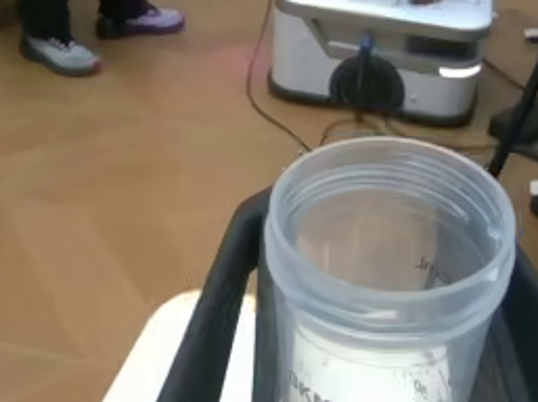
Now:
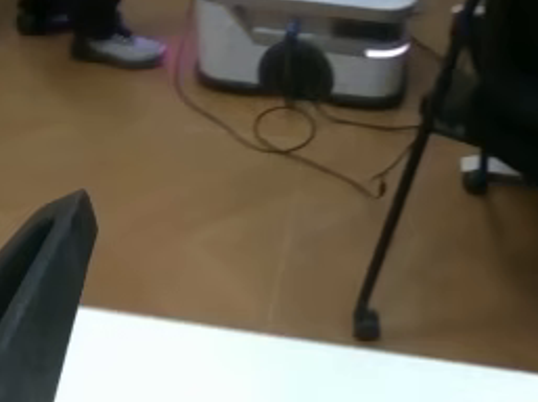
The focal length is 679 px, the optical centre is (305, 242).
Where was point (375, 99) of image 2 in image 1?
[444, 117]
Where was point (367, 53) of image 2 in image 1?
[439, 71]
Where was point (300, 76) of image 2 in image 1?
[371, 90]
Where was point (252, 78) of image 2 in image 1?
[323, 90]
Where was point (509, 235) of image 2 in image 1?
out of view
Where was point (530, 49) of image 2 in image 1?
out of view
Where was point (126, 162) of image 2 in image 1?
[197, 165]
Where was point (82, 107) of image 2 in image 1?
[157, 110]
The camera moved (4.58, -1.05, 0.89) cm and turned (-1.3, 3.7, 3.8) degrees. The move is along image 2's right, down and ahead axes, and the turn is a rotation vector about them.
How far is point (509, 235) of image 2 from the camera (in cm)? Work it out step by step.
Match in image 1: out of view, so can't triangulate
Depth by eye ≈ 148.1 cm
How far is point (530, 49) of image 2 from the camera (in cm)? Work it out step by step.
Match in image 1: out of view, so can't triangulate
Depth by eye ≈ 88.2 cm
